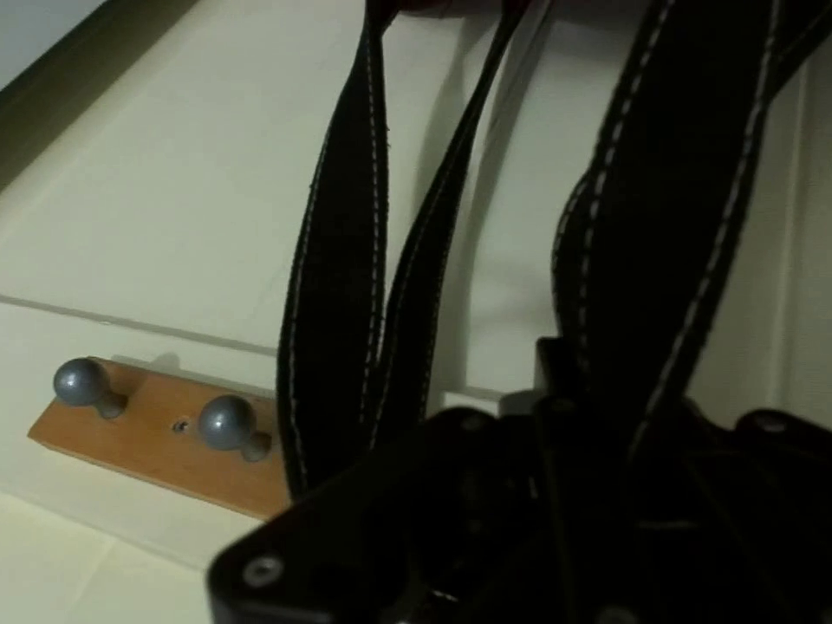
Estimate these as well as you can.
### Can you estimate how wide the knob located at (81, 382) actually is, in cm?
about 1.7 centimetres

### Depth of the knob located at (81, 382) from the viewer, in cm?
about 24.8 centimetres

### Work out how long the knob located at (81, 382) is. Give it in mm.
about 30 millimetres

